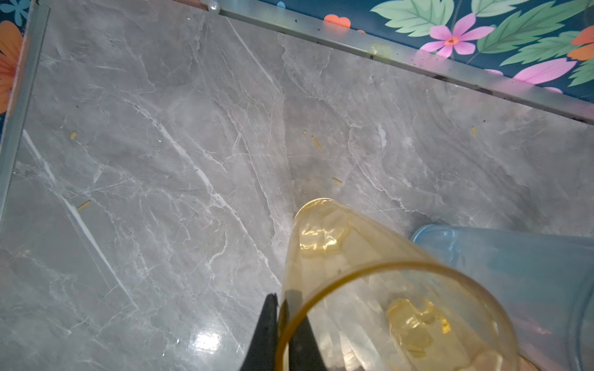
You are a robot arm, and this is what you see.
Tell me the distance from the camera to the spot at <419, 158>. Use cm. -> about 24.2 cm
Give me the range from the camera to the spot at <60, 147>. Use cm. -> about 21.4 cm
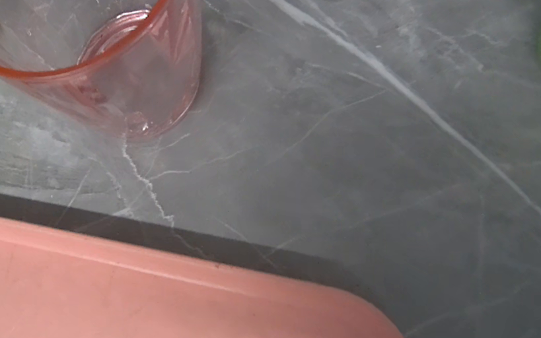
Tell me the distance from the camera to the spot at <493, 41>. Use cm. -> about 21.9 cm
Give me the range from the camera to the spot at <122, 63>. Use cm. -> about 12.4 cm
